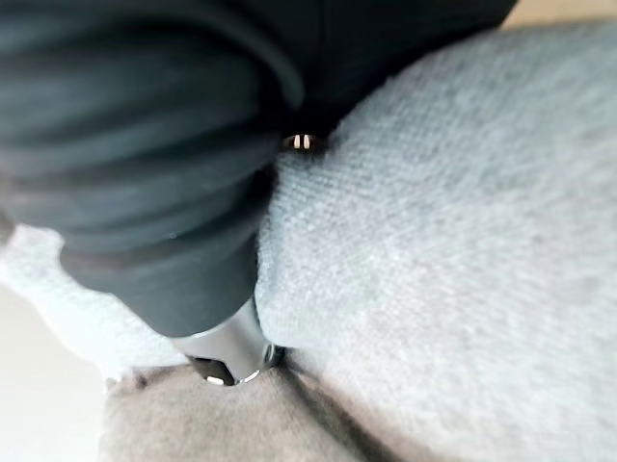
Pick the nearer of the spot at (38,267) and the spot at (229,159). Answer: It looks like the spot at (229,159) is nearer.
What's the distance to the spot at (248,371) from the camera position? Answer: About 8.6 cm from the camera.
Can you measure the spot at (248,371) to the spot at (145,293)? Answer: About 4.0 cm, straight-line.
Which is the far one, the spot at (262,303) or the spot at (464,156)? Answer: The spot at (262,303), by depth.
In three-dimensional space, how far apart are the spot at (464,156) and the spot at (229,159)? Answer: approx 4.0 cm
